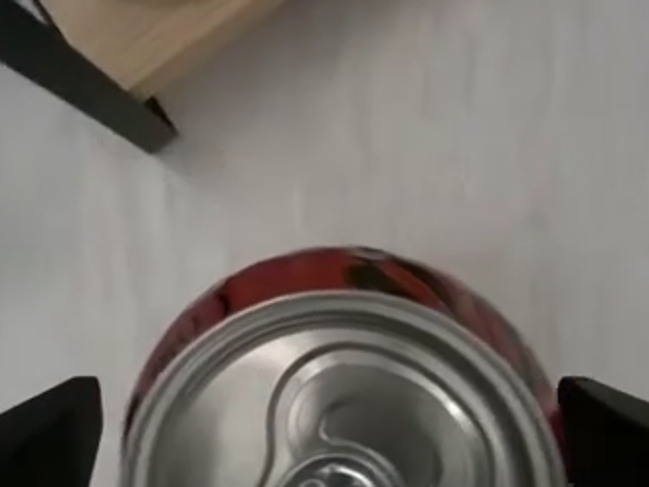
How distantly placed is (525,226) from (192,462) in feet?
0.468

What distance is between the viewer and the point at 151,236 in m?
0.201

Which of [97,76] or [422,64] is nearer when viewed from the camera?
[97,76]

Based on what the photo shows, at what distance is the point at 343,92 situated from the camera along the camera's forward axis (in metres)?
0.202

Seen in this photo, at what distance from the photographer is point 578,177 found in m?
0.198

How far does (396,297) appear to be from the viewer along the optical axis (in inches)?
3.30

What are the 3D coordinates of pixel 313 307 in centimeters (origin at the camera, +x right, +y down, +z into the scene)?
(-0.2, 0.8, 8.3)

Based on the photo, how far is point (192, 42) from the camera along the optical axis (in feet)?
0.514

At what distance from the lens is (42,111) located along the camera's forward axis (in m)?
0.204

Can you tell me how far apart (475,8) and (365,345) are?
150 millimetres

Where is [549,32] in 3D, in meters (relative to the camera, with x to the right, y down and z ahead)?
(0.066, -0.062, 0.201)

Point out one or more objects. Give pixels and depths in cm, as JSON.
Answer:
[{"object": "upright red can", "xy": [347, 462], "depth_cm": 8.1}]

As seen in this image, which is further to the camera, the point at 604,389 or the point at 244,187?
the point at 244,187

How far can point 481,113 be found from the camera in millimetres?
200

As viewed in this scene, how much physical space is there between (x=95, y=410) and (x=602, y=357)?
0.497 ft

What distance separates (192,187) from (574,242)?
0.382ft

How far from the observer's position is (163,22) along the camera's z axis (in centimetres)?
15.7

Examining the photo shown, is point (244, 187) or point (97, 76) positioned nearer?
point (97, 76)
